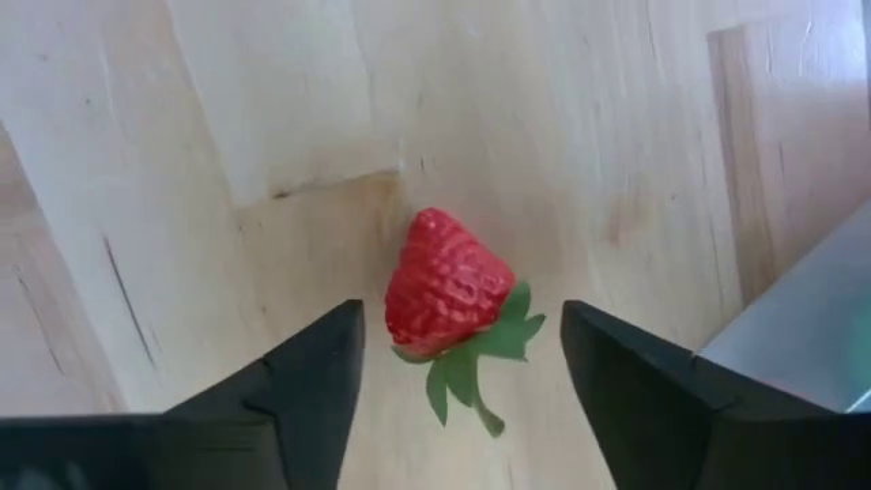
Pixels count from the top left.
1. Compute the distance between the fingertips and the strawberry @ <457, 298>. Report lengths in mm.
19 millimeters
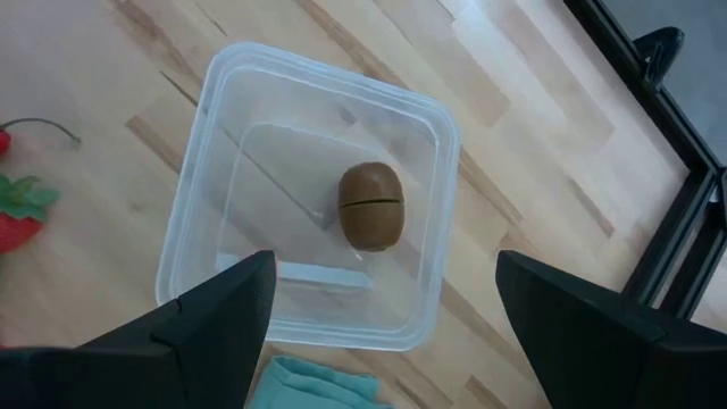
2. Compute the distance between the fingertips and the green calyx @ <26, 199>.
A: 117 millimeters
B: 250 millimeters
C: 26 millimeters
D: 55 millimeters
B
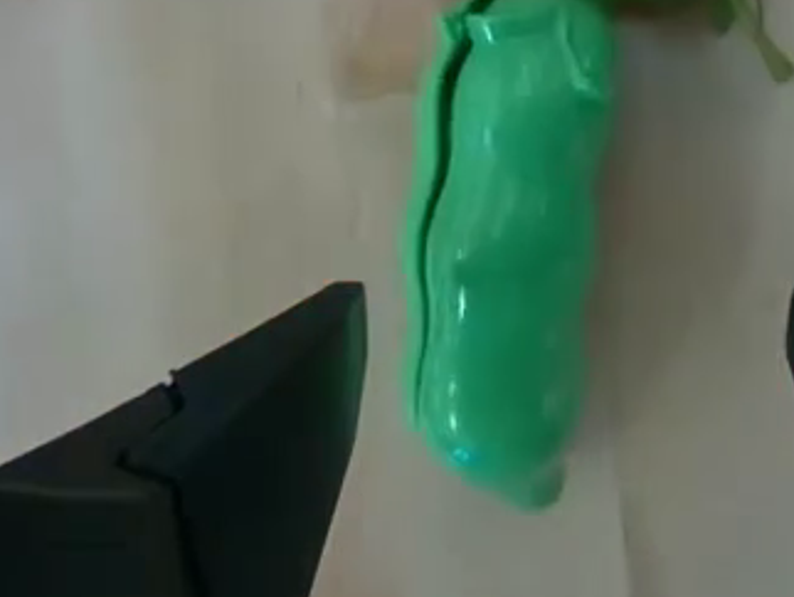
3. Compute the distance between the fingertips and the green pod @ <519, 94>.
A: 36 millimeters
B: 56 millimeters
A
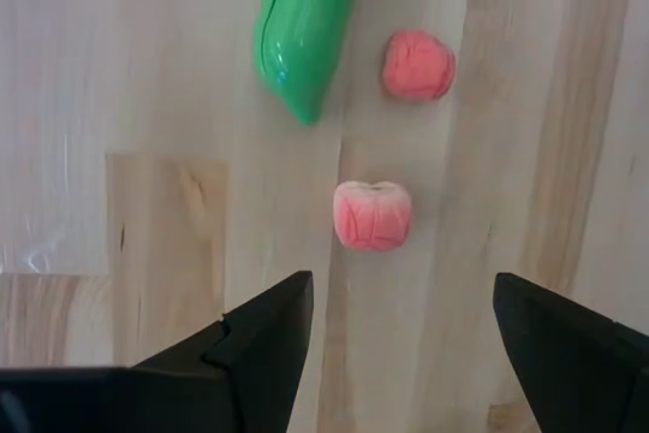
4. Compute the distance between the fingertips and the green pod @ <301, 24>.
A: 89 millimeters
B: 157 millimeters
A
